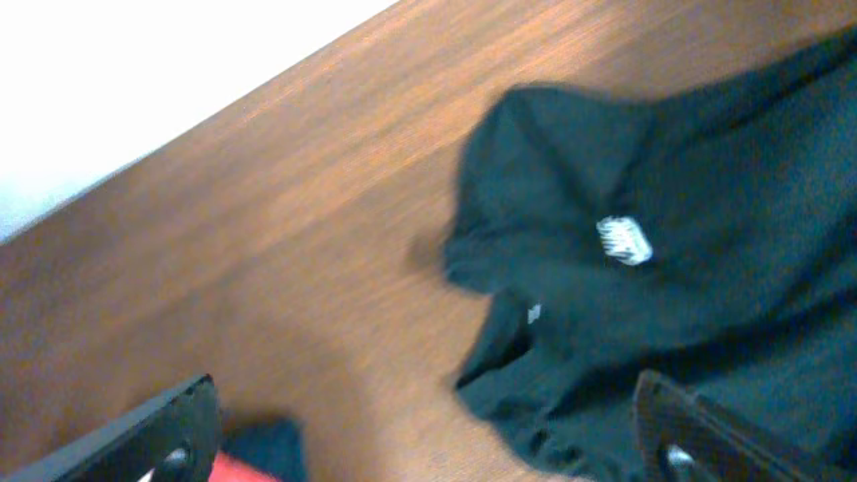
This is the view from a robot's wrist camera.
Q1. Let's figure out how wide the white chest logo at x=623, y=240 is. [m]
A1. Looks like 0.030 m.

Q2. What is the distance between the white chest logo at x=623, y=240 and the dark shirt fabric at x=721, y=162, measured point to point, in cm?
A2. About 9.0 cm apart.

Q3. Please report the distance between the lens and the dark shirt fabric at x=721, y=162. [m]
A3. Depth: 0.311 m.

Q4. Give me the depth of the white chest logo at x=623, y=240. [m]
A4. Approximately 0.314 m.

